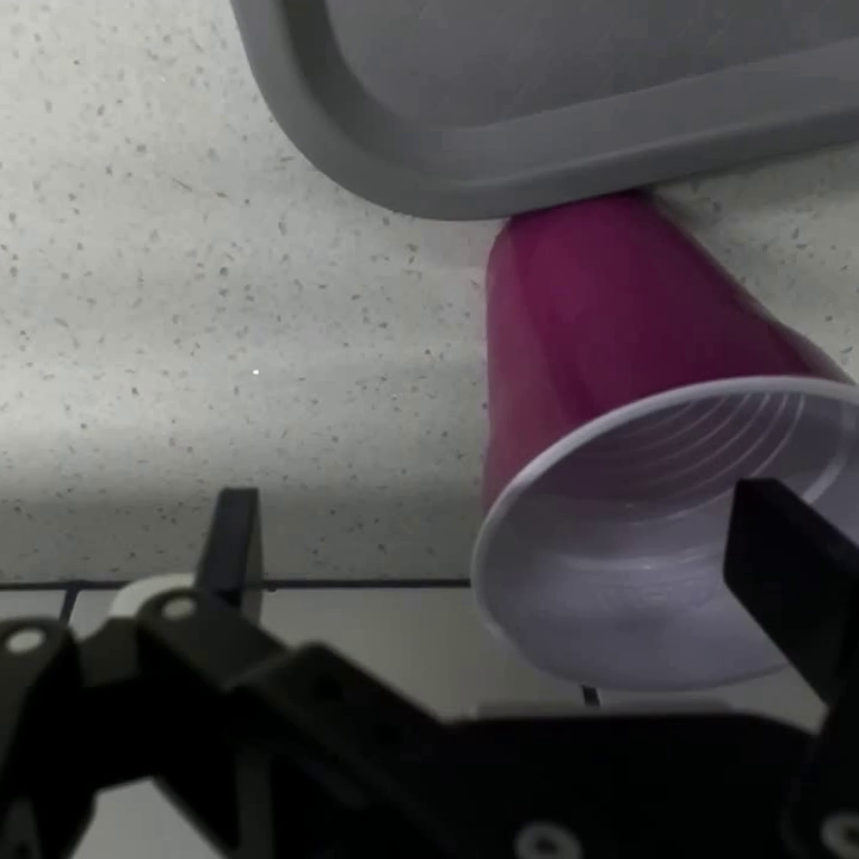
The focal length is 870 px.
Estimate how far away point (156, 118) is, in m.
0.239
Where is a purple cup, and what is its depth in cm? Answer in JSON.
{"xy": [612, 514], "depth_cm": 21.5}
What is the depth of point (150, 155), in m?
0.246
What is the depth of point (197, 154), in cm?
24.5
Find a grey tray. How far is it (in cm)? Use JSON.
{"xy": [480, 109], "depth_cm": 23.4}
